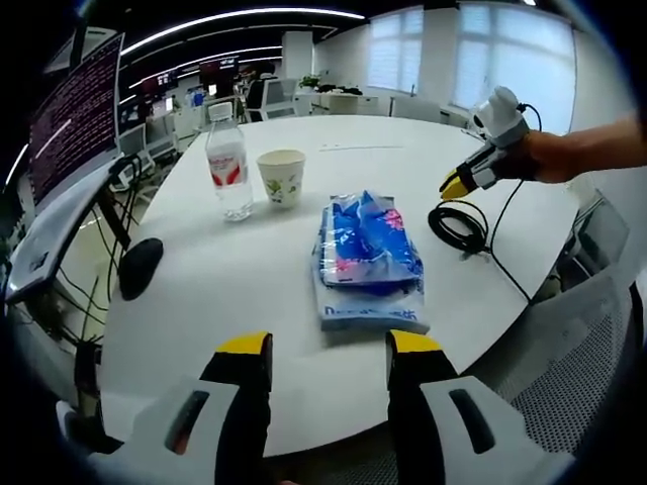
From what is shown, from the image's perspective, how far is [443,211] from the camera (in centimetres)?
33.5

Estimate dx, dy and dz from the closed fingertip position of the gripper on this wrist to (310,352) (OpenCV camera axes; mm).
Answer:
(-14, 48, 47)

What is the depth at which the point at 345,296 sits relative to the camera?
0.661ft

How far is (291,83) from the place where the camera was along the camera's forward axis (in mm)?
1988

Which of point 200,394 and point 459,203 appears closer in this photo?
point 200,394

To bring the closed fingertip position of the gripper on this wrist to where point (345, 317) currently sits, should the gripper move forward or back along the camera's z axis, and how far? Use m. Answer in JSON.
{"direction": "forward", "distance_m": 0.045}

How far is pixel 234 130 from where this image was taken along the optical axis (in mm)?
235

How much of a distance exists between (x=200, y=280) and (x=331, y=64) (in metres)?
6.050

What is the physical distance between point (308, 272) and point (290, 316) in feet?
0.196

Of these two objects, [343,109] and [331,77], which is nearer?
[343,109]

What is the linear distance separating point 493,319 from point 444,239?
141 millimetres

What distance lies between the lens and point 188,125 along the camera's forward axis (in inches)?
136.11

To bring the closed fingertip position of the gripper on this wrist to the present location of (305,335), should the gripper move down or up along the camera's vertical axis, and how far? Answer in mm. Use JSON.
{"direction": "down", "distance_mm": 37}

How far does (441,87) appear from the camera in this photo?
2.112m

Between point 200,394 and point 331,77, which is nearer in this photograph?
point 200,394

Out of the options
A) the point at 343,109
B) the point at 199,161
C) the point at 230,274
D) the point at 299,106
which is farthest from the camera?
the point at 343,109

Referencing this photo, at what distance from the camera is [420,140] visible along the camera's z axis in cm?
73.0

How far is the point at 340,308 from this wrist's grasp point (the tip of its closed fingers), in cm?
6.4

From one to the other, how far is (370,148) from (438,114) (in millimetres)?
1410

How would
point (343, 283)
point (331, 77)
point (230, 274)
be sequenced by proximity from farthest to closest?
point (331, 77) → point (230, 274) → point (343, 283)

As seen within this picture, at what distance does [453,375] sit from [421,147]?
2.501ft

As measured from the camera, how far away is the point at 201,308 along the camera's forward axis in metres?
0.193

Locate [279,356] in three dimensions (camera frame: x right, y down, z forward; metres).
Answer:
(-0.044, 0.102, 0.166)

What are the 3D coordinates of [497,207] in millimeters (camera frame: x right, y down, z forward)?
(395, -78, 383)

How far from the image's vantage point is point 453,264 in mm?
253

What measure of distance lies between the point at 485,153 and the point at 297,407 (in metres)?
0.389

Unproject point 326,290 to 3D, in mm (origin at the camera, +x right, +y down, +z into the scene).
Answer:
(-3, 48, 204)
